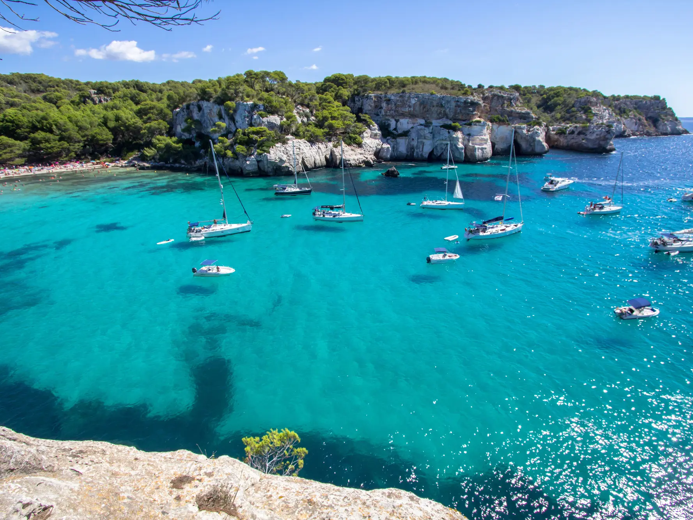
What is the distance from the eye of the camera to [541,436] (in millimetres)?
16713

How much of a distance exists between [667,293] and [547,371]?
57.6 ft

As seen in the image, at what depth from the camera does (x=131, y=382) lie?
21.5 m

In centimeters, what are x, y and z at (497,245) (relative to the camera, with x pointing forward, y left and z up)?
(3979, -1794, 175)

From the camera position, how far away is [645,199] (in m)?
54.7

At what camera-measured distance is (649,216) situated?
46.7 m

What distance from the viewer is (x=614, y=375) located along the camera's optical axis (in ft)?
66.0

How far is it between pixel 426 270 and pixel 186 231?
32.3 metres

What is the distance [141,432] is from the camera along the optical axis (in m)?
18.0

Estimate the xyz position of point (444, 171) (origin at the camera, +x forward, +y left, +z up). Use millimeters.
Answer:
(78422, -22994, 20581)

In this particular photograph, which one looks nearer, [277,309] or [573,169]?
[277,309]

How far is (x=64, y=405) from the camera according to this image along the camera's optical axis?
20016 mm

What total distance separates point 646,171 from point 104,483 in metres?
101

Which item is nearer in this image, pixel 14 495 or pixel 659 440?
pixel 14 495

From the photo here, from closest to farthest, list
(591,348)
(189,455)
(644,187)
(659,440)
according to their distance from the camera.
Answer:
(189,455)
(659,440)
(591,348)
(644,187)

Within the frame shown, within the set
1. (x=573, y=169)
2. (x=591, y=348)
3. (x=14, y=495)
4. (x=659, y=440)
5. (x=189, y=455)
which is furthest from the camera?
(x=573, y=169)

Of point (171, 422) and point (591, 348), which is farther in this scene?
point (591, 348)

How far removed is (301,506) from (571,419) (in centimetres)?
1632

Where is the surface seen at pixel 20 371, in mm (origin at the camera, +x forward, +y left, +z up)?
(22670, 20909, -7169)

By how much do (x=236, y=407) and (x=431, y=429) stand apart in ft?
35.2

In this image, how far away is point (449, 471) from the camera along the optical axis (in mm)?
15456

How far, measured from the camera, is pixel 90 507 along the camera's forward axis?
6849mm

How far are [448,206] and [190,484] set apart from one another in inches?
2026
